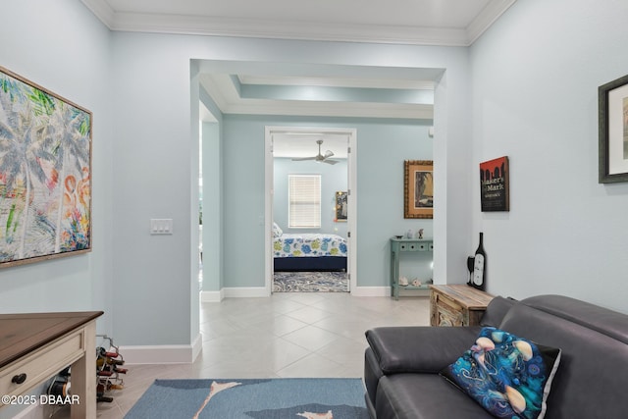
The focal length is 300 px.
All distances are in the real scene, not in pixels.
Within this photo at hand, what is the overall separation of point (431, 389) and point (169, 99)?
2699 millimetres

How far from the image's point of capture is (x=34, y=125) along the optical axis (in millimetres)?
1685

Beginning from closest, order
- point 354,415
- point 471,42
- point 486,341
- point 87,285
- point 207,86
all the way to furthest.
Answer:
point 486,341 < point 354,415 < point 87,285 < point 471,42 < point 207,86

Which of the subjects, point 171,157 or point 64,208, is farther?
point 171,157

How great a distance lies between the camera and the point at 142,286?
8.20ft

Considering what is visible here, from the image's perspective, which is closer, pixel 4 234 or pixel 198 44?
pixel 4 234

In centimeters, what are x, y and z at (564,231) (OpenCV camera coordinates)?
(141, 12, 168)

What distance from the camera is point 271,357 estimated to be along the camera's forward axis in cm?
257

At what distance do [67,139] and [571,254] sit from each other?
3.11 meters

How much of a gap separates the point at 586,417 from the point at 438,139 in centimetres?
225

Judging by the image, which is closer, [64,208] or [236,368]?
[64,208]

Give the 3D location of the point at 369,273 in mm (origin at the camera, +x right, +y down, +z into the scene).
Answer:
(825, 949, 4438)

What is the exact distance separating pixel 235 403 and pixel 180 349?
834 mm

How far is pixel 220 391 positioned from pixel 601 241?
2427mm

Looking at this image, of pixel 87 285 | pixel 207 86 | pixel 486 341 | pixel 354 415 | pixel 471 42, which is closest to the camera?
pixel 486 341

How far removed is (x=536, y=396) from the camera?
1135mm

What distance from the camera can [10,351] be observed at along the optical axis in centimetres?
101

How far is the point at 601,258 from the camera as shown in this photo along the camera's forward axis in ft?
4.85

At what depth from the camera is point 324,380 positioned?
2211mm

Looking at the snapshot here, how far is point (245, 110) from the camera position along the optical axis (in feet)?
14.0

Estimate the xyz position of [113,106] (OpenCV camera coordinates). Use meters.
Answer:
(-1.66, -0.85, 2.47)

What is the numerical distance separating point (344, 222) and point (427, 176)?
4.41 m

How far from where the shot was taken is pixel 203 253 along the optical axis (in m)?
4.15
